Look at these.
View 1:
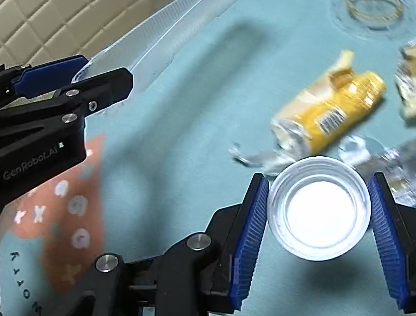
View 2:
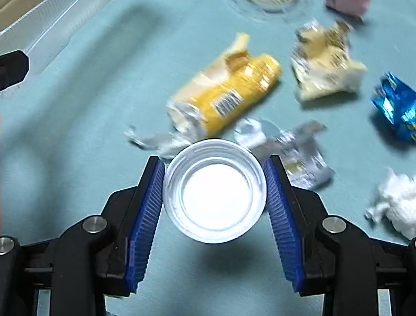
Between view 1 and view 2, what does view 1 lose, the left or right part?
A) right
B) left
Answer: A)
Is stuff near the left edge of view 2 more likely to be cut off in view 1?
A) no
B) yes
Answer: A)
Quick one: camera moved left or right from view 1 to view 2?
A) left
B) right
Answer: B)
